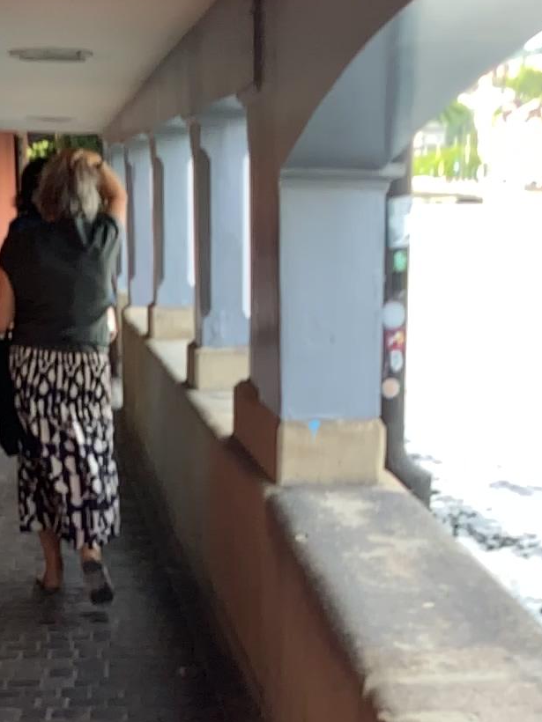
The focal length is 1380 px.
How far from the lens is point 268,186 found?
375 centimetres

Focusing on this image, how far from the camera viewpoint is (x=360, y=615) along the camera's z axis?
2684mm

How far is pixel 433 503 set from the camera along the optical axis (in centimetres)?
362

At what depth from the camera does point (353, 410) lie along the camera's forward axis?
154 inches

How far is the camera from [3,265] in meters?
4.91

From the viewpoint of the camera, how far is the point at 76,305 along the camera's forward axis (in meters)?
4.98

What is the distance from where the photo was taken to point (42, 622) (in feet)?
15.5

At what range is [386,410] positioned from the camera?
4121mm

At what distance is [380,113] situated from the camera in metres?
3.03
